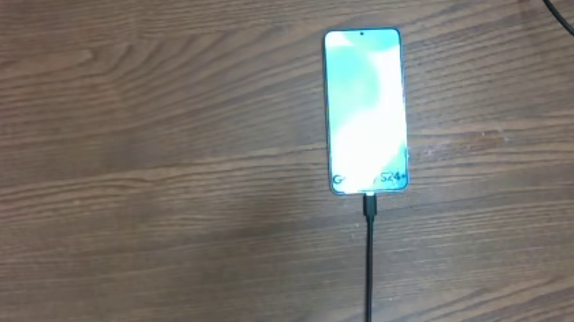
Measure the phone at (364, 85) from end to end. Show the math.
Physical size ≈ 15.6 cm
Edge pixels: (361, 28), (370, 191)
Size in the image = √((370 − 361)² + (191 − 28)²) = 163 px
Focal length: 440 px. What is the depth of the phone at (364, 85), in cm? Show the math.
Distance = focal length × physical size / size in the image = 440 × 15.6 / 163 = 42.1 cm
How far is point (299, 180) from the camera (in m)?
0.43
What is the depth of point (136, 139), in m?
0.43
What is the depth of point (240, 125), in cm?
42.9
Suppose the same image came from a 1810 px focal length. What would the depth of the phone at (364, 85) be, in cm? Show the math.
Distance = focal length × physical size / size in the image = 1810 × 15.6 / 163 = 173.2 cm
